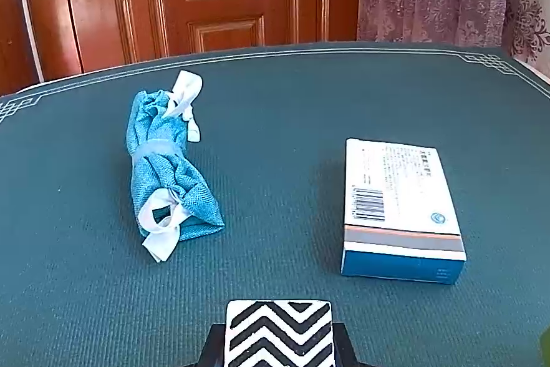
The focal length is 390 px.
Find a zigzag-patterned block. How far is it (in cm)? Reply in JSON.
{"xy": [280, 343], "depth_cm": 10.2}
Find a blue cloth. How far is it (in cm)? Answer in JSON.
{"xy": [173, 171], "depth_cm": 20.2}
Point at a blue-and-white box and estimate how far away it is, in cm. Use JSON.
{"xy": [401, 225], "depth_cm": 19.3}
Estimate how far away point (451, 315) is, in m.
0.177
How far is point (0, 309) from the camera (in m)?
0.177
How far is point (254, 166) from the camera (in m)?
0.264
